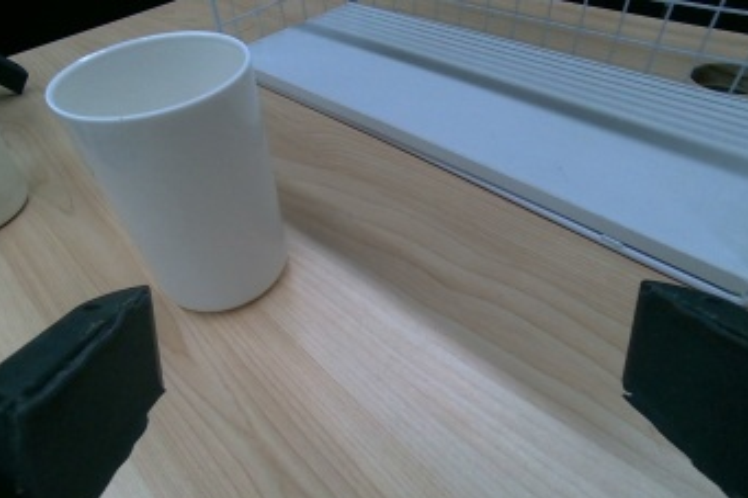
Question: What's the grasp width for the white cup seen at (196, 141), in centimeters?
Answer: 6.2cm, roughly.

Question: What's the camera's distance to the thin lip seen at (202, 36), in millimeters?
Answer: The camera is 190mm from the thin lip seen at (202, 36).

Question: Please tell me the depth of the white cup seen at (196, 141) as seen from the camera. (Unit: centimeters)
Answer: I'd estimate 15.6cm.

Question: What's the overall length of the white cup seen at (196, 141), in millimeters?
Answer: Somewhere around 116mm.

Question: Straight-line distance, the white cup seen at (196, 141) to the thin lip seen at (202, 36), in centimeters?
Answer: 6.3cm or so.

